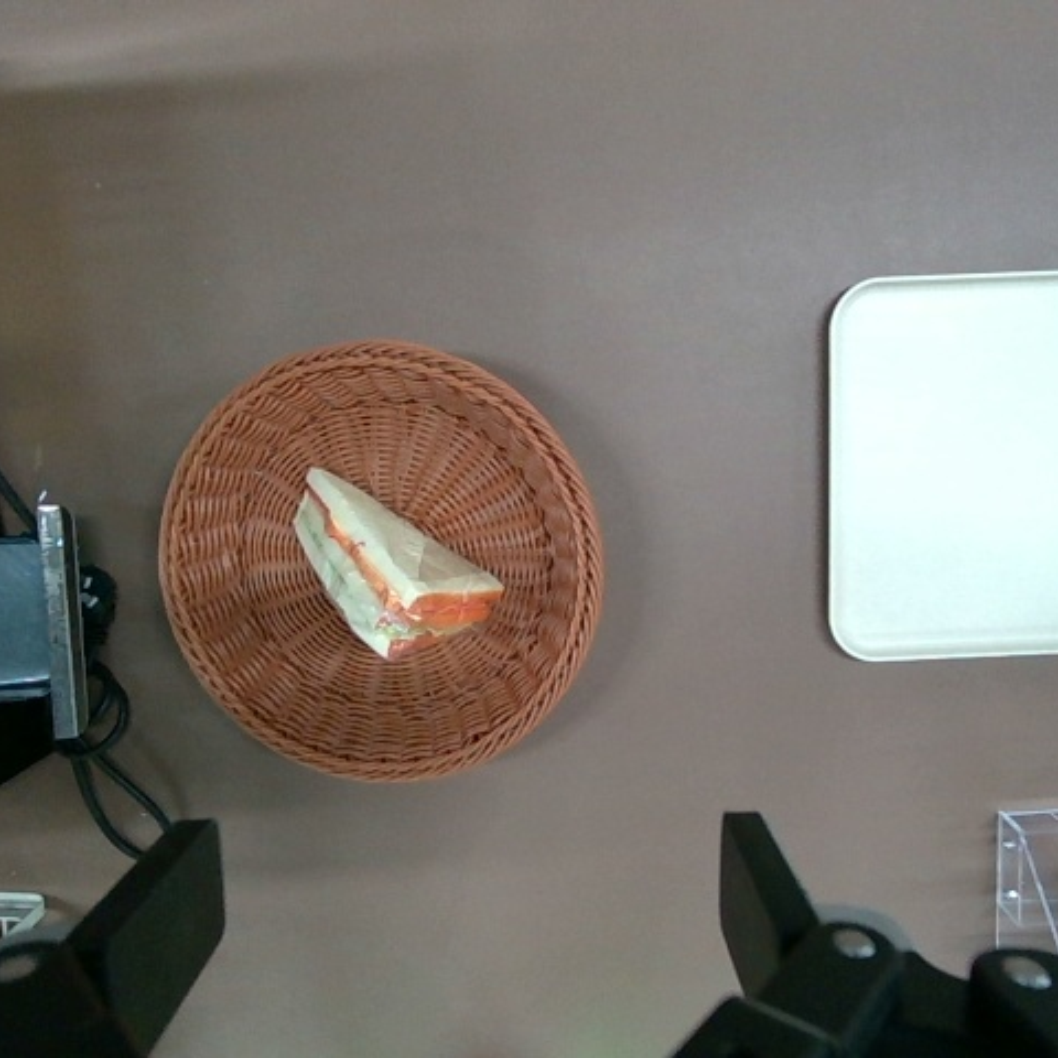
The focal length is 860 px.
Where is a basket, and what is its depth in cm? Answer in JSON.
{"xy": [404, 419], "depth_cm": 58.1}
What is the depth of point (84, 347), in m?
0.59
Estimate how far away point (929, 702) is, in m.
0.62
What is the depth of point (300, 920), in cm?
66.1
